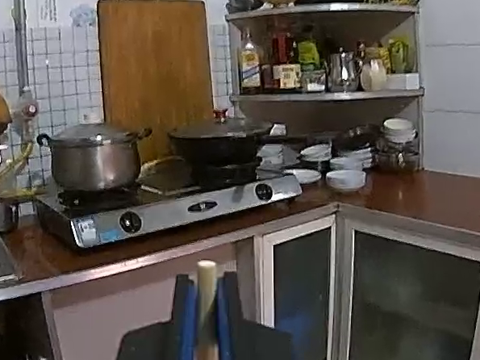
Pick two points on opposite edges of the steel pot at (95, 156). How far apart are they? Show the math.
Actual span ≈ 17.8 cm
Opposite edges: (93, 123), (93, 192)
Span in pixels = 192 − 123 = 69 px
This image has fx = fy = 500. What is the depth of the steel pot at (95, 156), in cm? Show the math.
Distance from the camera = focal length × actual span ÷ span in pixels = 500 × 17.8 ÷ 69 = 129.0 cm
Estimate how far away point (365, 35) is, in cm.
187.1
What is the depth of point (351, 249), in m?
1.474
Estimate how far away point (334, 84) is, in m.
1.783
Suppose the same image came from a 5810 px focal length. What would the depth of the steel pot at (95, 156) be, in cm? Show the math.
Distance from the camera = focal length × actual span ÷ span in pixels = 5810 × 17.8 ÷ 69 = 1498.8 cm
